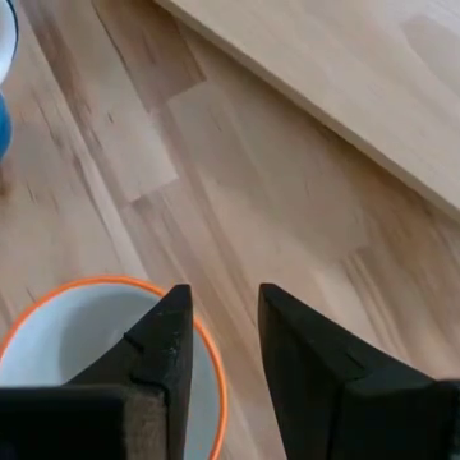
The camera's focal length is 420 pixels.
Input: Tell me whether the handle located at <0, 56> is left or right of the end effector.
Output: left
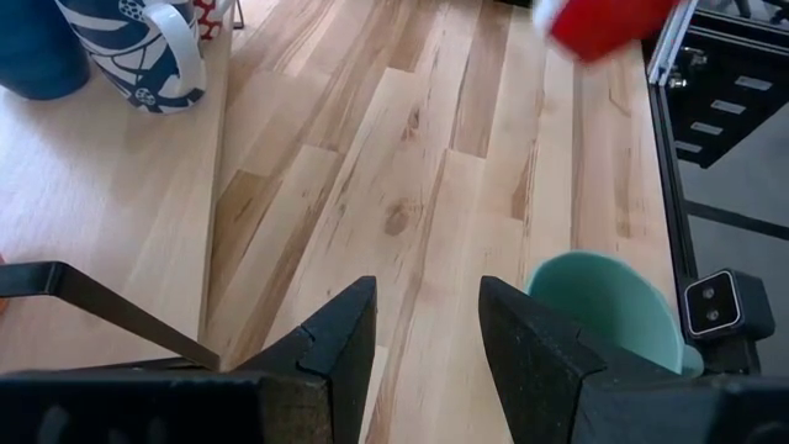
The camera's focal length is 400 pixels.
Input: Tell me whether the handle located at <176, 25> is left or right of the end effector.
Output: left
